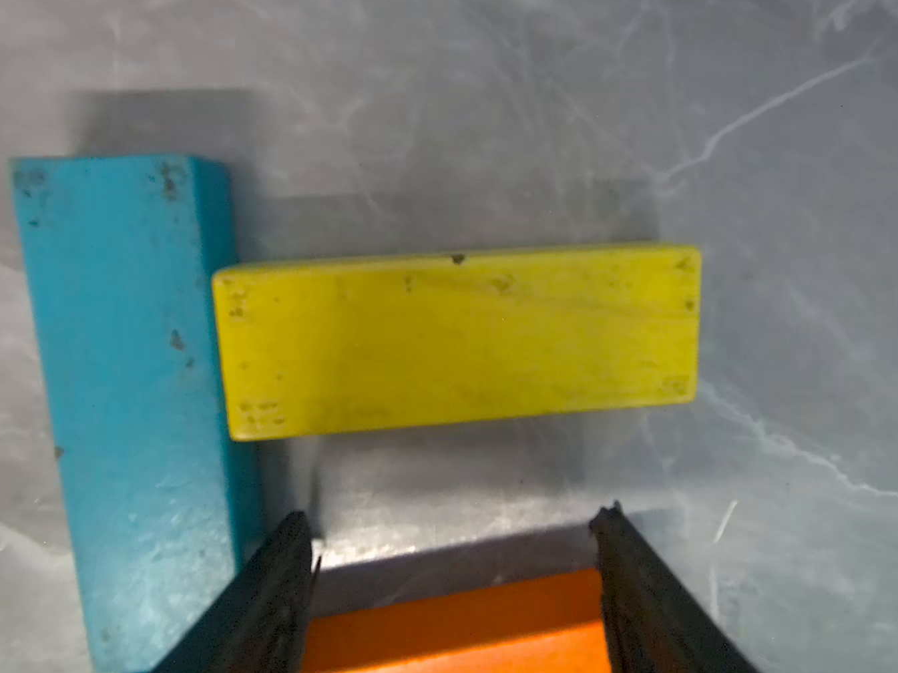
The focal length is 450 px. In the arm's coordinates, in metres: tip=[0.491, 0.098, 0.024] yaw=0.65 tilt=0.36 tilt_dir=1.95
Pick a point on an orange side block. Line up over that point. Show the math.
Orange side block: at (521, 633)
Where the gripper would land: (455, 509)
Error right in the image ~ 0.013 m
Error up in the image ~ -0.020 m
Image right, in the arm's axes = (cos(yaw), sin(yaw)) = (cos(0.65), sin(0.65)) = (0.796, 0.605)
Image up, in the arm's axes = (-sin(yaw), cos(yaw)) = (-0.605, 0.796)
Move = error right * image right + error up * image up = 0.013 * (0.796, 0.605) + (-0.020) * (-0.605, 0.796) = (0.022, -0.008) m
Target = tip + move = (0.491, 0.098) + (0.022, -0.008) = (0.513, 0.090) m
Distance to move = sqrt(0.022**2 + (-0.008)**2) = 0.023 m
Lined up already (within 0.02 m)? 0.023 >= 0.02, so no
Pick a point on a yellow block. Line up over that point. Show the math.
Yellow block: at (432, 338)
Where the gripper would land: (455, 509)
Error right in the image ~ -0.006 m
Error up in the image ~ 0.042 m
Image right, in the arm's axes = (cos(yaw), sin(yaw)) = (cos(0.65), sin(0.65)) = (0.796, 0.605)
Image up, in the arm's axes = (-sin(yaw), cos(yaw)) = (-0.605, 0.796)
Move = error right * image right + error up * image up = -0.006 * (0.796, 0.605) + 0.042 * (-0.605, 0.796) = (-0.030, 0.030) m
Target = tip + move = (0.491, 0.098) + (-0.030, 0.030) = (0.461, 0.128) m
Distance to move = sqrt((-0.030)**2 + 0.030**2) = 0.042 m
Lined up already (within 0.02 m)? 0.042 >= 0.02, so no
